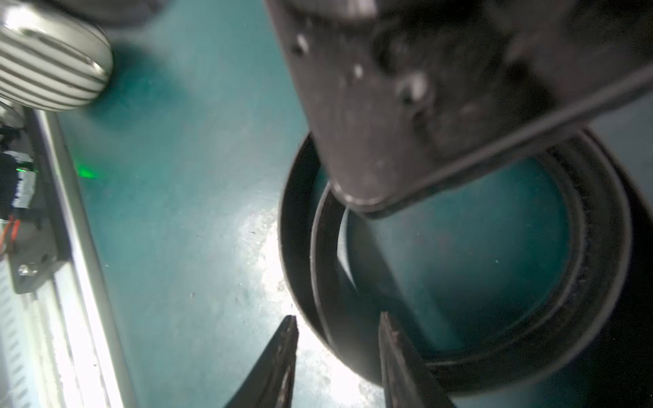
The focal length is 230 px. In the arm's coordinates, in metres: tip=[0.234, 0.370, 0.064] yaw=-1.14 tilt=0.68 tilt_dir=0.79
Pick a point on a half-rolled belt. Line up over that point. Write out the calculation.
Half-rolled belt: at (597, 269)
Where the gripper would land: (352, 301)
Gap right in the picture ≈ 0.118 m
Gap up in the picture ≈ 0.025 m
Picture right, in the arm's axes = (cos(yaw), sin(yaw)) = (cos(-1.14), sin(-1.14)) = (0.418, -0.909)
Picture up, in the arm's axes = (-sin(yaw), cos(yaw)) = (0.909, 0.418)
Move = gap right × picture right + gap up × picture up = 0.118 × (0.418, -0.909) + 0.025 × (0.909, 0.418) = (0.072, -0.097) m
New position = tip + move = (0.234, 0.370) + (0.072, -0.097) = (0.306, 0.273) m
Distance to move = √(0.072² + (-0.097)²) = 0.121 m
Lined up to begin with (within 0.02 m)? 0.121 ≥ 0.02, so no
